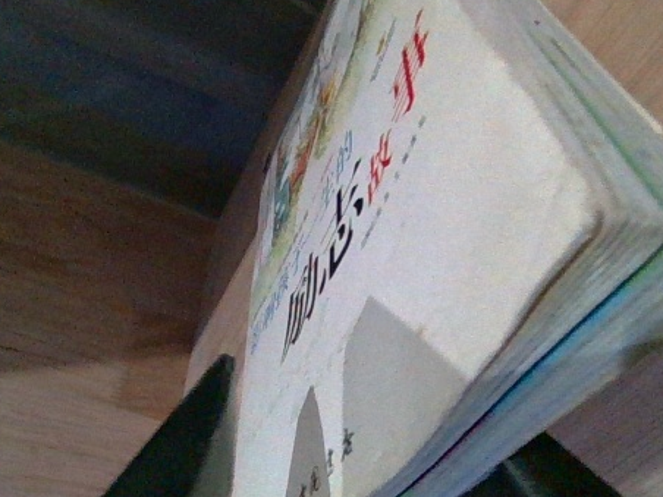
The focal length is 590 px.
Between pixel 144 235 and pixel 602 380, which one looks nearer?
pixel 602 380

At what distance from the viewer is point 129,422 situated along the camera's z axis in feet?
1.042

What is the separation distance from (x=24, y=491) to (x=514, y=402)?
276 mm

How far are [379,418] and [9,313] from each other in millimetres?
314

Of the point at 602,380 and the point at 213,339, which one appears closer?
the point at 602,380

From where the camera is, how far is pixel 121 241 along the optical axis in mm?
421

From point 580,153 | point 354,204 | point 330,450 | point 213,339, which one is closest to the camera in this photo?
point 580,153

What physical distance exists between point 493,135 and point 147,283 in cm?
36.2

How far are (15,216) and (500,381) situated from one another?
0.403 m

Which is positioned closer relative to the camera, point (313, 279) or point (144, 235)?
point (313, 279)

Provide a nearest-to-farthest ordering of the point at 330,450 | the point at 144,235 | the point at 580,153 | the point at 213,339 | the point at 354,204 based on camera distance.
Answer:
the point at 580,153
the point at 330,450
the point at 354,204
the point at 213,339
the point at 144,235

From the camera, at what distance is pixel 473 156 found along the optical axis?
7.8cm

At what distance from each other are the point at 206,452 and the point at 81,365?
0.945ft

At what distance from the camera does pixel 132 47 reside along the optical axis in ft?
1.437

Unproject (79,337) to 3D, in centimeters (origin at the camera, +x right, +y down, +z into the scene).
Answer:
(-15.2, 5.4, 34.2)

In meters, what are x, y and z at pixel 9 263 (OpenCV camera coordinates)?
(-0.206, 0.009, 0.356)

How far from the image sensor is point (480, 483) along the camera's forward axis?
0.080 meters

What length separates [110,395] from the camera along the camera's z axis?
0.324 m

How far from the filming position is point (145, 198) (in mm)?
473

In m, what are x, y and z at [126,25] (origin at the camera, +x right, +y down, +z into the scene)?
(-0.155, -0.169, 0.428)

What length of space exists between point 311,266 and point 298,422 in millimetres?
41

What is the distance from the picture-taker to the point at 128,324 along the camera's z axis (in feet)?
1.204

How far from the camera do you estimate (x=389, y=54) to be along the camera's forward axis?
12.5 cm
